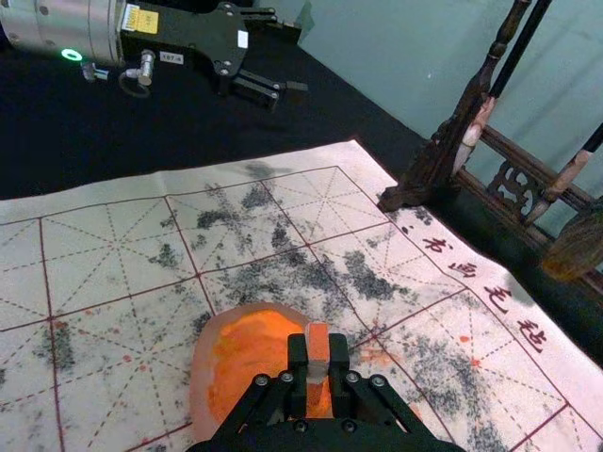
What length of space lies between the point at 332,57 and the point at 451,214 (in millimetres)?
395

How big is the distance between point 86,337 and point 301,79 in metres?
0.493

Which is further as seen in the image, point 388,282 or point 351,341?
point 388,282

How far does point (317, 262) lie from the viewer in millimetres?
314

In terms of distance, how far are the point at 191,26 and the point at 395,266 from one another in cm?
25.9

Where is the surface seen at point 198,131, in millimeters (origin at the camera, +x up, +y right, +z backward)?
(110, -117, -430)

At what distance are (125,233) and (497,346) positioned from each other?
0.300 meters

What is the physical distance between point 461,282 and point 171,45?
0.986 ft

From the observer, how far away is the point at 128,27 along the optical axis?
0.276 meters

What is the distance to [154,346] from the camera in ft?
0.780

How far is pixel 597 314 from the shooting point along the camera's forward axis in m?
0.313

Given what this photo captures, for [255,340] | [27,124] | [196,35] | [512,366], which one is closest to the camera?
[255,340]

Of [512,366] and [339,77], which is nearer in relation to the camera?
[512,366]

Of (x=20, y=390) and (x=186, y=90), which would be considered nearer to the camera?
(x=20, y=390)

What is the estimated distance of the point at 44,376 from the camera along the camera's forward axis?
213mm

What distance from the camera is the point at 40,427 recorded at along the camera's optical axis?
7.68 inches

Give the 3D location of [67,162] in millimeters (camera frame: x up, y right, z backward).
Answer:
(61, -221, -352)

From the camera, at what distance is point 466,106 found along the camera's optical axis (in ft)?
1.045

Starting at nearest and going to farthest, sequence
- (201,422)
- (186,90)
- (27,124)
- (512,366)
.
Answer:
(201,422)
(512,366)
(27,124)
(186,90)

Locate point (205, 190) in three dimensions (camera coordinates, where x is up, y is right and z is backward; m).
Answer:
(0.034, -0.090, -0.358)

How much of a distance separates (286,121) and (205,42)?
20.2cm

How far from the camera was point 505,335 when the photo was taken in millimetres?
279

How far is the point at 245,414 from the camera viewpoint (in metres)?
0.125
